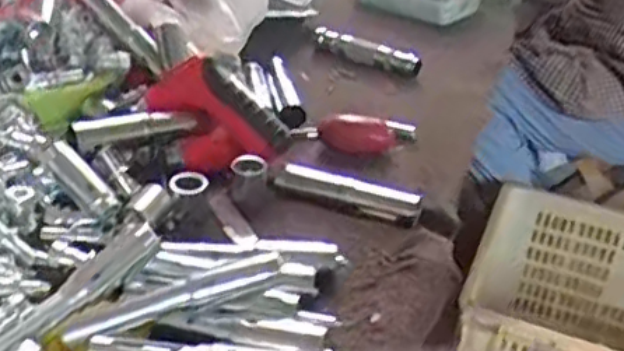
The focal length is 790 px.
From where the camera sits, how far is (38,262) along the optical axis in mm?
558

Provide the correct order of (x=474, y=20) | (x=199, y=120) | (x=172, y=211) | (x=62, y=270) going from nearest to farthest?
(x=62, y=270), (x=172, y=211), (x=199, y=120), (x=474, y=20)

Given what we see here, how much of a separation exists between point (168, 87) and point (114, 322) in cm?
26.7

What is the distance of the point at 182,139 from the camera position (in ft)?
2.242

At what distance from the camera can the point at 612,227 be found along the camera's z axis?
4.121 feet

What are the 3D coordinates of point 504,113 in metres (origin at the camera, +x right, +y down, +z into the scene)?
(0.324, -0.104, 1.318)

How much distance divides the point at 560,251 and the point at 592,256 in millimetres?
52

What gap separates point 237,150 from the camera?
696 mm

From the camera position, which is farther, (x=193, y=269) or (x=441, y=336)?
(x=441, y=336)

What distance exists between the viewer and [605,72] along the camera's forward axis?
1300 millimetres

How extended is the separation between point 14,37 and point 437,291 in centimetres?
43.6

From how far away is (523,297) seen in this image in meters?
1.383

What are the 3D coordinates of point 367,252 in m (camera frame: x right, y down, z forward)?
(0.043, 0.060, 0.611)

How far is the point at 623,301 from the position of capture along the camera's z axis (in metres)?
1.315

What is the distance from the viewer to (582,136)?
132.8 cm

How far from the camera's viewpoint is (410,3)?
112.4 cm

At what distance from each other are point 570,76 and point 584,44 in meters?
0.073

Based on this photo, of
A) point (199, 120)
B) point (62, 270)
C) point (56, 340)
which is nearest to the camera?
point (56, 340)

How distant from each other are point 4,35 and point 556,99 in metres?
0.881

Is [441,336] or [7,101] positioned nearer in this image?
[7,101]

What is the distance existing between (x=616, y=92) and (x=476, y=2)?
342mm

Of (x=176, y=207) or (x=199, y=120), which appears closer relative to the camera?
(x=176, y=207)

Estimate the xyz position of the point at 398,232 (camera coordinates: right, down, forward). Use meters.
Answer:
(0.070, 0.046, 0.638)
